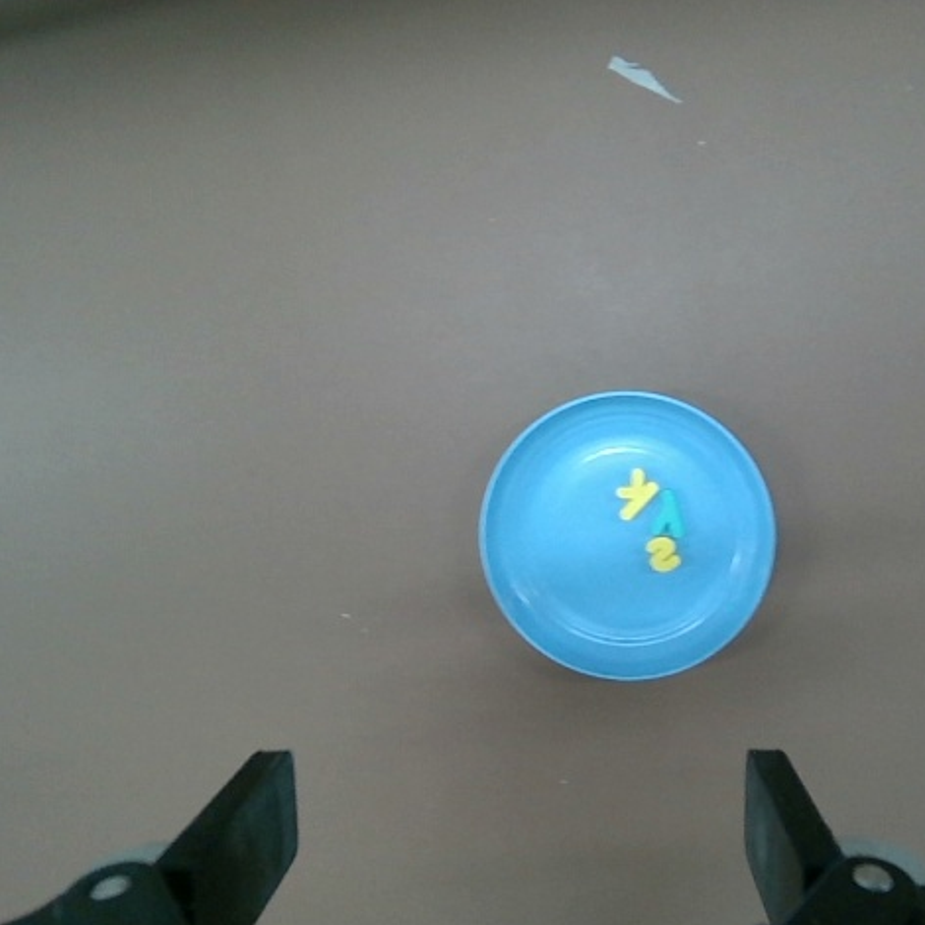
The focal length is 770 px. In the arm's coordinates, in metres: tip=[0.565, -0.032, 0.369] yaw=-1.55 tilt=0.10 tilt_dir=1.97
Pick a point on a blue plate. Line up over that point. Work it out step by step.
Blue plate: at (546, 589)
Spot straight below the gripper: (607, 500)
Error right in the image ≈ -0.044 m
Error up in the image ≈ -0.061 m
Image right, in the arm's axes = (cos(yaw), sin(yaw)) = (cos(-1.55), sin(-1.55)) = (0.021, -1.000)
Image up, in the arm's axes = (-sin(yaw), cos(yaw)) = (1.000, 0.021)
Move = error right × image right + error up × image up = -0.044 × (0.021, -1.000) + (-0.061) × (1.000, 0.021) = (-0.062, 0.043) m
Goal = tip + move = (0.565, -0.032) + (-0.062, 0.043) = (0.503, 0.011) m
Length of the move = √((-0.062)² + 0.043²) = 0.075 m
Already lined up (within 0.02 m)? 0.075 ≥ 0.02, so no
